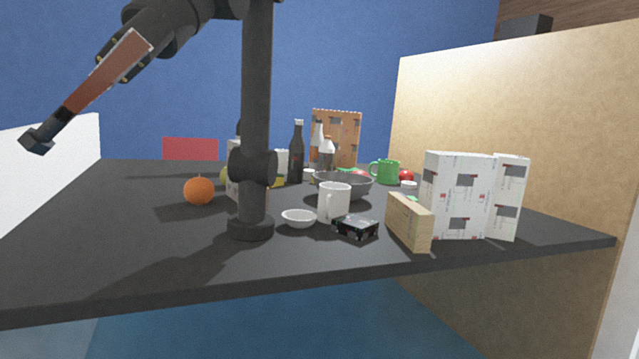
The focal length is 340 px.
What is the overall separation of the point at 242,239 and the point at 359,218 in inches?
11.12

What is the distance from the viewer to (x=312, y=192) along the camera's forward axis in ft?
3.704

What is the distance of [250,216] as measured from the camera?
0.694 metres

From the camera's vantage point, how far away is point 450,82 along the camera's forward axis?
1500 millimetres

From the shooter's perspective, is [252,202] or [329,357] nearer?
[252,202]

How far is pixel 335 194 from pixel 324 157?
598mm

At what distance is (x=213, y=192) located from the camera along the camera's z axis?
898mm

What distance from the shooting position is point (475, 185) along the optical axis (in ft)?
2.572

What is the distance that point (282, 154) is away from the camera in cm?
138.5

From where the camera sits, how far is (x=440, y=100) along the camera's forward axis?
155.7 cm

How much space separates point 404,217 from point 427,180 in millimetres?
109

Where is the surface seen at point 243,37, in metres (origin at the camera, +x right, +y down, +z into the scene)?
(-0.140, -0.262, 0.621)

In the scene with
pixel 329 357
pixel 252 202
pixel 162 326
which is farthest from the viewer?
pixel 162 326

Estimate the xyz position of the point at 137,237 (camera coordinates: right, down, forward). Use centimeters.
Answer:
(-35.6, 11.4, 66.2)

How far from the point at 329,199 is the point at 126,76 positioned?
0.545 m

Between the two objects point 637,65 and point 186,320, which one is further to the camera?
point 186,320

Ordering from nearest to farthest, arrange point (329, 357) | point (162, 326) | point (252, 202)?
1. point (252, 202)
2. point (329, 357)
3. point (162, 326)

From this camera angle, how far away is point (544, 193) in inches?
43.98

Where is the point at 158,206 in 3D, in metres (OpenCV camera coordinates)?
(-0.406, 0.069, 0.853)

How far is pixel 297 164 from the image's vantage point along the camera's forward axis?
121.4 cm

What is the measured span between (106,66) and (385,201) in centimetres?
93.6

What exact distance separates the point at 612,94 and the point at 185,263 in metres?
1.173
